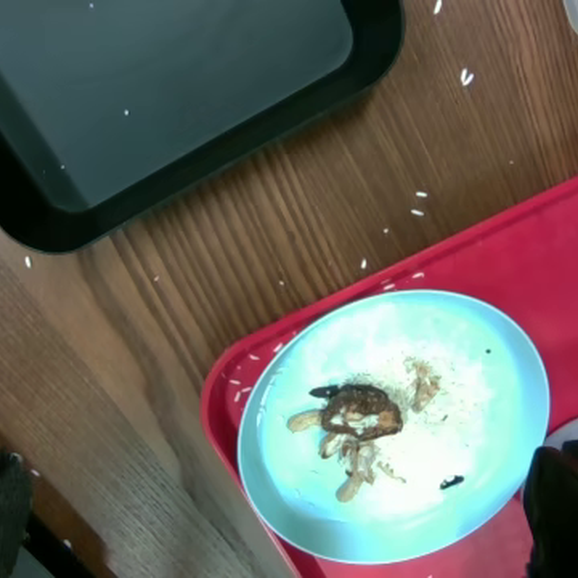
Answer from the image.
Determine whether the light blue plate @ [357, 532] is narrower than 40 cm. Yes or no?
Yes
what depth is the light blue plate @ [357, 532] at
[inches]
I'd say 13.1 in.
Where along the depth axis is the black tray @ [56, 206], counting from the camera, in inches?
Maybe 9.9 in.
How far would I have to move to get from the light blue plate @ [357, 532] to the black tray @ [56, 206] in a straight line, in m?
Close to 0.263 m.
